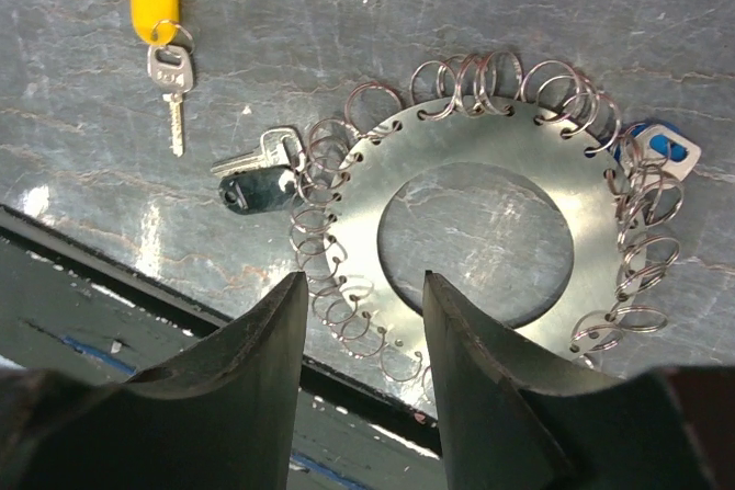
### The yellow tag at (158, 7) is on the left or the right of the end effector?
left

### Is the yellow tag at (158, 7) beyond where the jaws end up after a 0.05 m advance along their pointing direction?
yep

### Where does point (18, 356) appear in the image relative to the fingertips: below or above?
below

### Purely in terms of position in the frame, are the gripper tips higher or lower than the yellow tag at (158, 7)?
lower

